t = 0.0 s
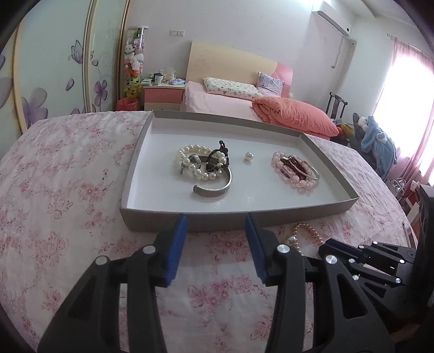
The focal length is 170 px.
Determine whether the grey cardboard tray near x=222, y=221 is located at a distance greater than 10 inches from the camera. No
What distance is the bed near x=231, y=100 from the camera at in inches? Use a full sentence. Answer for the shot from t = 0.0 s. The bed near x=231, y=100 is at a depth of 59.1 inches.
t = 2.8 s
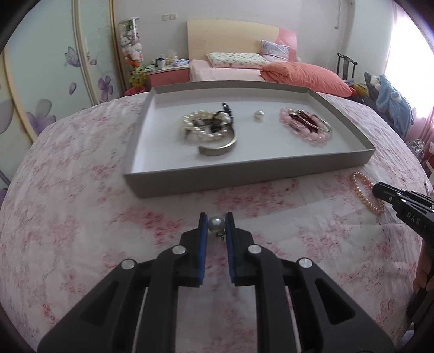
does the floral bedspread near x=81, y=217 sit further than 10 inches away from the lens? No
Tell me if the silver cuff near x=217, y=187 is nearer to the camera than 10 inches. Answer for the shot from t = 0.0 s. Yes
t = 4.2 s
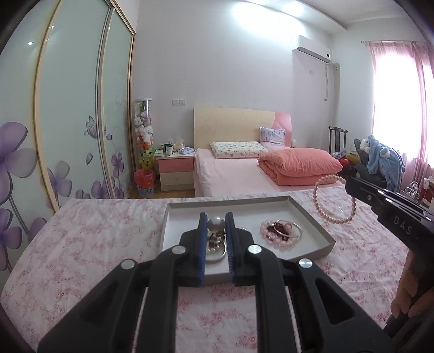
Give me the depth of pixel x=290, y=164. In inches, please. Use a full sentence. Pixel x=290, y=164 is at a depth of 48.1 inches.
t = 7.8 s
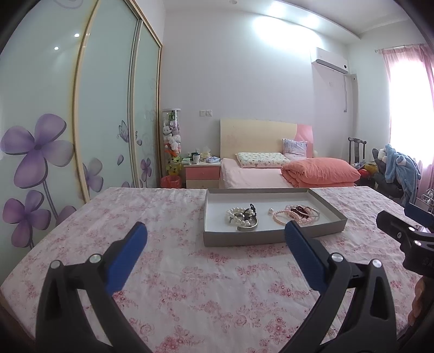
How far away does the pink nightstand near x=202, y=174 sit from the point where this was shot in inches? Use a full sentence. The scene depth at the pink nightstand near x=202, y=174 is 83.5 inches.
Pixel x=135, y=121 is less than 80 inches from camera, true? Yes
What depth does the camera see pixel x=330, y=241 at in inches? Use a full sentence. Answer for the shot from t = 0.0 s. The camera is separated from pixel x=330, y=241 by 6.1 inches.
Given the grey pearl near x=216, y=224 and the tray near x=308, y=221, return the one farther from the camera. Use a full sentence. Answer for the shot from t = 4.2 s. In terms of distance to the camera, between the grey pearl near x=216, y=224 and the tray near x=308, y=221 the larger belongs to the tray.
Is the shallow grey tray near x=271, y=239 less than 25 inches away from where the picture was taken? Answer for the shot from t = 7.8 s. Yes
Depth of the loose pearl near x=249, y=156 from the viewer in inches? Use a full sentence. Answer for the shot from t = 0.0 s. The camera sees the loose pearl near x=249, y=156 at a depth of 10.2 inches.
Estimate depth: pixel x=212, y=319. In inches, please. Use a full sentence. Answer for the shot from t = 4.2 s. Measured from the camera, pixel x=212, y=319 is 6.5 inches away.
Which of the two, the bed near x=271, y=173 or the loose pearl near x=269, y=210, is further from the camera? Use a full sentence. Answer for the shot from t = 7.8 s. Comparing how far the bed near x=271, y=173 and the loose pearl near x=269, y=210 are from the camera, the farther is the bed.
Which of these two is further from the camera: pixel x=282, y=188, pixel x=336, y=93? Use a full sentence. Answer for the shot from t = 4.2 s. Seen from the camera, of pixel x=282, y=188 and pixel x=336, y=93 the further one is pixel x=336, y=93.
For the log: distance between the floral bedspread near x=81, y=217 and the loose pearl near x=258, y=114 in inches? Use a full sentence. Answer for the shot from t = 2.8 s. A straight line from the floral bedspread near x=81, y=217 to the loose pearl near x=258, y=114 would be 10.7 inches long.
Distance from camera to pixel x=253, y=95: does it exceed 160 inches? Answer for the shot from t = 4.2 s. No
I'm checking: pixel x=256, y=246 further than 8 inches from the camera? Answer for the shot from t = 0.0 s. No
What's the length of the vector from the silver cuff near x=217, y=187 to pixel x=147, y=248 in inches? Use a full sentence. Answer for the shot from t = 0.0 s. A string stretched from the silver cuff near x=217, y=187 to pixel x=147, y=248 would measure 5.2 inches.
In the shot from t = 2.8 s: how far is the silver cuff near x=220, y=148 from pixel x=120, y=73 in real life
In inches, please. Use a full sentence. Taking depth into account, pixel x=120, y=73 and the silver cuff near x=220, y=148 are 86.9 inches apart.
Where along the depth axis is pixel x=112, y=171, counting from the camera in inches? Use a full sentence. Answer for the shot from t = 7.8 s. Along the camera's viewing axis, pixel x=112, y=171 is 45.5 inches out.
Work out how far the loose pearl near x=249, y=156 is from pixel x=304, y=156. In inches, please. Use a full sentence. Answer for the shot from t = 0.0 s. Pixel x=304, y=156 lies at a distance from the loose pearl near x=249, y=156 of about 6.0 inches.
